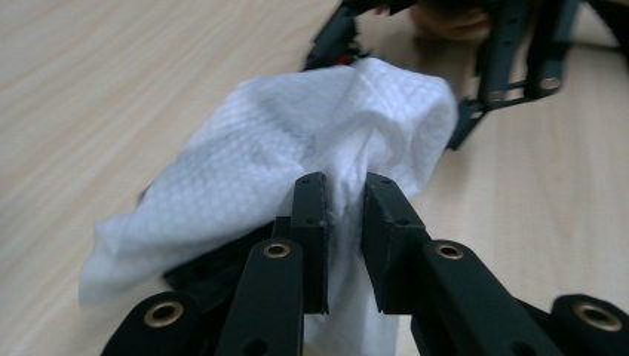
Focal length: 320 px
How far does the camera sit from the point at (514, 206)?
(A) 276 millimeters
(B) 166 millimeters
B
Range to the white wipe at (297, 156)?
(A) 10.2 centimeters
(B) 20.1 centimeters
A
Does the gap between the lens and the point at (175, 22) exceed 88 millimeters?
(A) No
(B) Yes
B
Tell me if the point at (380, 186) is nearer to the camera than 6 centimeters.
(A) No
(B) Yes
A
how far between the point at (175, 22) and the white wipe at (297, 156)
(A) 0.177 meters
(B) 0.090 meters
A
